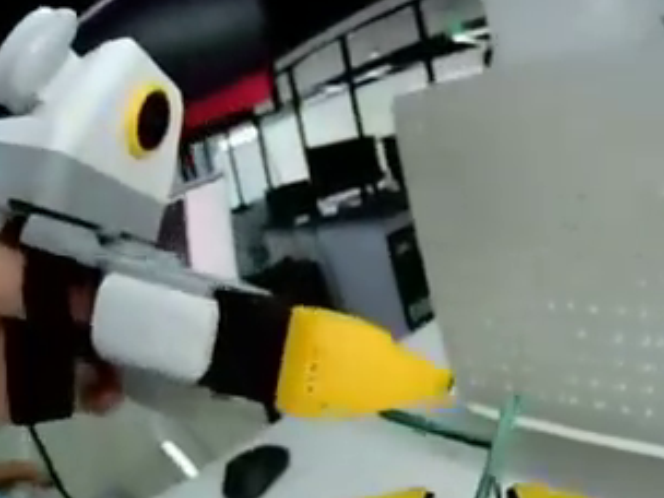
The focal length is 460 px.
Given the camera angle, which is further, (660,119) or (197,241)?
(197,241)

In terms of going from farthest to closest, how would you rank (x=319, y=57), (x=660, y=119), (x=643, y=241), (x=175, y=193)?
(x=319, y=57)
(x=175, y=193)
(x=643, y=241)
(x=660, y=119)

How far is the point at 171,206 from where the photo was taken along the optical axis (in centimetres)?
92.4

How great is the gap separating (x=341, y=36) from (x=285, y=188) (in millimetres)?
2445

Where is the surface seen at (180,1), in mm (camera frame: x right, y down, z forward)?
(-285, -408, 678)

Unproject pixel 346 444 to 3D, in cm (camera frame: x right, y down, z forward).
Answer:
(0.8, 23.8, 53.6)

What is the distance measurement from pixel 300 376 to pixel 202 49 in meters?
0.705

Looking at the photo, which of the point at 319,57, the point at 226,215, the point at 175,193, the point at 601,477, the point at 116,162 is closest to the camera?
the point at 116,162

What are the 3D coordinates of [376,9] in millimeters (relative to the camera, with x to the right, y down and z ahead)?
(302, -2341, 4127)

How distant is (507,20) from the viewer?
8.047ft

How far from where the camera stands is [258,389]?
0.112 metres

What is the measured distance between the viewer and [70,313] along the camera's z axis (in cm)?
11.5

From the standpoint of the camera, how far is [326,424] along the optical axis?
59.4cm

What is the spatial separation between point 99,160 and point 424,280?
2.491 meters

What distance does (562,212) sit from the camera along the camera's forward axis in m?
0.348

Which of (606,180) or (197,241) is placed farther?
(197,241)

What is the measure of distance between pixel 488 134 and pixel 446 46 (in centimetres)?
380.3

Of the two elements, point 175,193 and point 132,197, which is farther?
point 175,193

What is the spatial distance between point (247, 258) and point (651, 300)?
4.732 meters

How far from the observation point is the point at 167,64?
0.710 m

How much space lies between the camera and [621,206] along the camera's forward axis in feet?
0.992

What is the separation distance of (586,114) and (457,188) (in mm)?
153

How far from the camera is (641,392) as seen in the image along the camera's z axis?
32.8 cm
